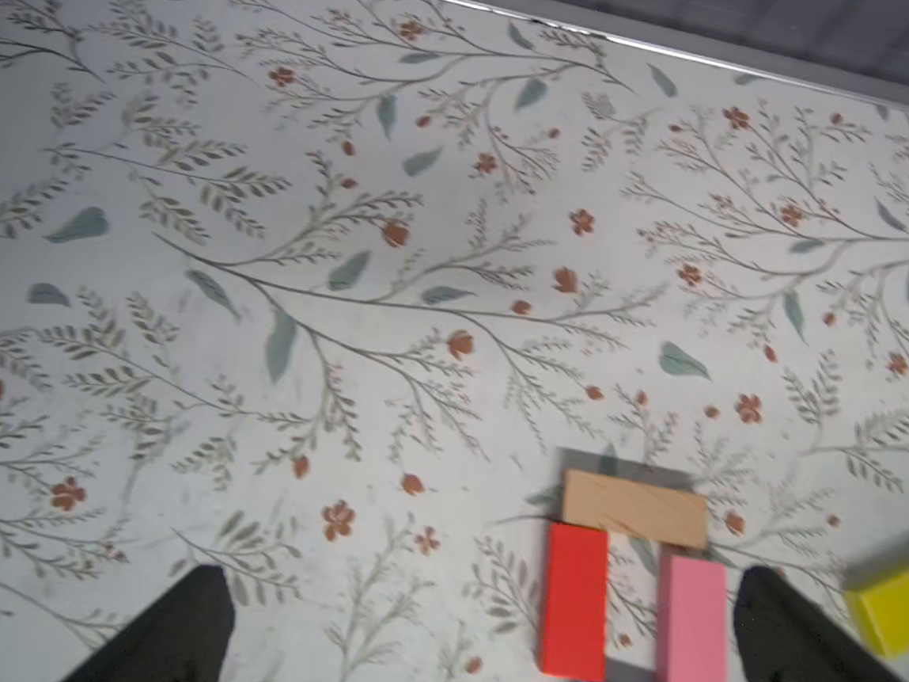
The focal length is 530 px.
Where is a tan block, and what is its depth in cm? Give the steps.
Location: (609, 503)
Edges: (564, 494), (706, 523)
Size in pixels = sqrt((706 - 564)^2 + (523 - 494)^2) = 145 px
True size ≈ 7.4 cm
Distance from the camera = focal length * true size / size in pixels = 530 * 7.4 / 145 = 27.0 cm
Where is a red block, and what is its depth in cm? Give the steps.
Location: (572, 645)
Edges: (545, 600), (606, 605)
Size in pixels = sqrt((606 - 545)^2 + (605 - 600)^2) = 61 px
True size ≈ 2.9 cm
Distance from the camera = focal length * true size / size in pixels = 530 * 2.9 / 61 = 25.2 cm
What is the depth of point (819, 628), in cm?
7.7
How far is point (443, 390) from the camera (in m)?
0.29
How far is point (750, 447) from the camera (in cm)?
30.4
